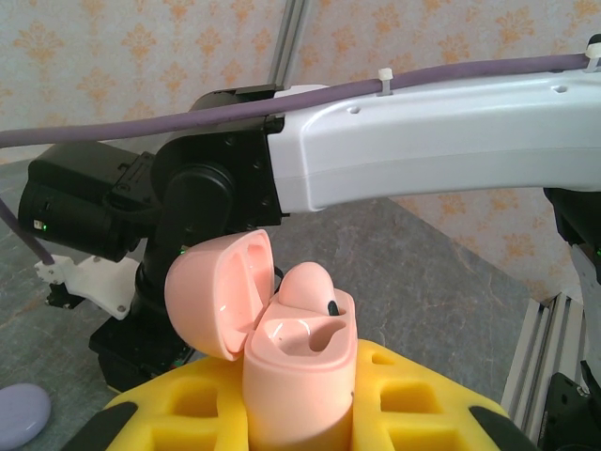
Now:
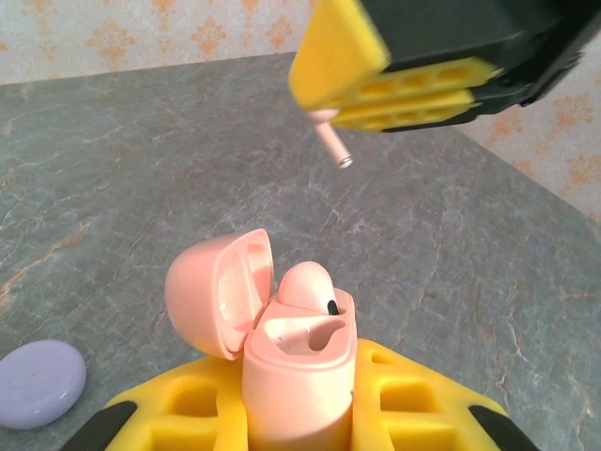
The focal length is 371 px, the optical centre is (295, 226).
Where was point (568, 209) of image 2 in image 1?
[439, 236]
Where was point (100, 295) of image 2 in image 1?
[58, 345]
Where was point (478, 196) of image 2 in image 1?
[366, 233]
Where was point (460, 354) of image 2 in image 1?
hidden
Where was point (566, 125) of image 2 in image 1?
hidden
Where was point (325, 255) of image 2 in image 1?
hidden
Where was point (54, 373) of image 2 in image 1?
[27, 407]
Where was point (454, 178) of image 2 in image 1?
[348, 220]
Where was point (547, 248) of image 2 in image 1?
[418, 270]
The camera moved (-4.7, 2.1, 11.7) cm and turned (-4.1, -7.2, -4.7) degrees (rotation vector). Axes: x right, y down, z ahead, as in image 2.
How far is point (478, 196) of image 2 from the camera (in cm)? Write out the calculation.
In image 1: (366, 233)
Lens distortion: small
Without the rotation = (366, 233) rotated by (4.1, 7.2, 4.7) degrees = (416, 214)
Shift in x = 416 - 478 = -62 px
Pixels from centre = 416 - 295 = 121 px
Depth = (focal length * move right - pixels from centre * move ahead) / shift = (371 * (-4.7) - 121 * 11.7) / (-62) = (-1743.7 - 1415.7) / (-62) = -3159.4 / (-62) = 51.0 cm
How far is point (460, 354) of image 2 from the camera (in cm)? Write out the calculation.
In image 1: hidden, so can't triangulate
Depth by eye ~ 31.9 cm
